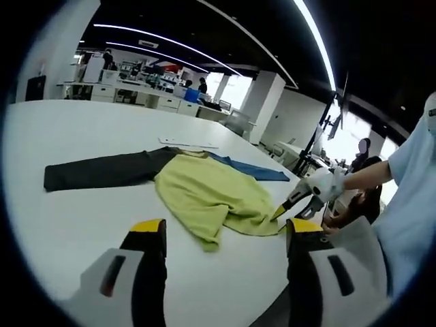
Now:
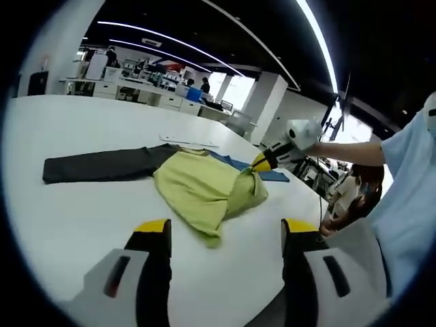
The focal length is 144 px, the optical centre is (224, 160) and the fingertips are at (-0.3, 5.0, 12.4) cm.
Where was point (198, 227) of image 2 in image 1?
[197, 233]
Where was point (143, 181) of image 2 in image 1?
[144, 186]
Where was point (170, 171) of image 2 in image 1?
[171, 174]
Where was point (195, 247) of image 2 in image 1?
[193, 252]
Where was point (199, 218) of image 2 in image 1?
[199, 223]
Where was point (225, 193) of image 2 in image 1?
[225, 195]
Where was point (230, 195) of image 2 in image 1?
[231, 198]
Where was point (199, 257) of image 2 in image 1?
[198, 262]
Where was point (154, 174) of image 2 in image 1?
[155, 178]
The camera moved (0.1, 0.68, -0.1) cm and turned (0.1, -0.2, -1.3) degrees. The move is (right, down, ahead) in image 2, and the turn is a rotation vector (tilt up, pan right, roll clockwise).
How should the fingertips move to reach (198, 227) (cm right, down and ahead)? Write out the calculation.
Same point in image 1: (197, 233)
Lens distortion: small
Without the rotation = (197, 233) rotated by (-0.1, 0.2, 1.3) degrees = (196, 233)
Shift in y = 233 - 227 = 6 px, too small to triangulate
Estimated depth ≈ 23.2 cm
Right of the camera ≈ -4.6 cm
Down from the camera ≈ 11.8 cm
Offset = (right, down, depth) - fingertips = (-4.6, 11.8, 23.2) - (-0.3, 5.0, 12.4) = (-4.3, 6.8, 10.8) cm
Would closing now pinch that exact spot? no
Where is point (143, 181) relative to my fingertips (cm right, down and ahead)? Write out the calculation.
Same point in image 1: (144, 186)
Lens distortion: too large to triangulate
Estimated depth ≈ 27.9 cm
Right of the camera ≈ -18.0 cm
Down from the camera ≈ 4.7 cm
Offset = (right, down, depth) - fingertips = (-18.0, 4.7, 27.9) - (-0.3, 5.0, 12.4) = (-17.7, -0.3, 15.5) cm
Would closing now pinch that exact spot? no
